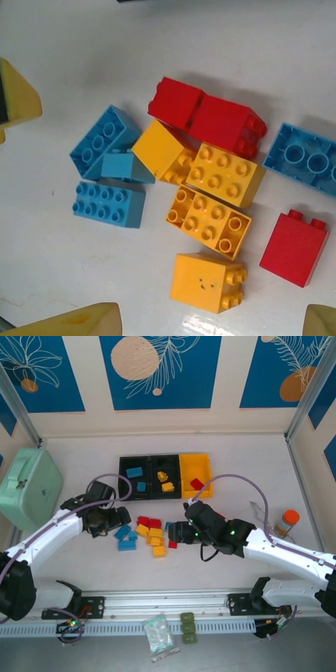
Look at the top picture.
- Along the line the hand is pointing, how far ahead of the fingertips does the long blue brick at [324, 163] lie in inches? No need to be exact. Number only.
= 5
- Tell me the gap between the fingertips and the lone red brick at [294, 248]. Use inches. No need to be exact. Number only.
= 5
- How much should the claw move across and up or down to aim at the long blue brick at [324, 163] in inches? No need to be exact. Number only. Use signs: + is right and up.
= 3, 0
